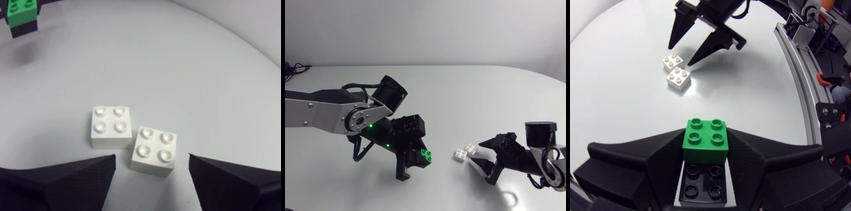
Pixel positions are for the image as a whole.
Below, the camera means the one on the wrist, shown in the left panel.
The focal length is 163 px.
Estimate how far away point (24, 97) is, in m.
0.142
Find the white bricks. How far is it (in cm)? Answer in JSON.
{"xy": [110, 127], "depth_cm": 12.4}
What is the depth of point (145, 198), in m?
0.111
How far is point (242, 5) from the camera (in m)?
0.461
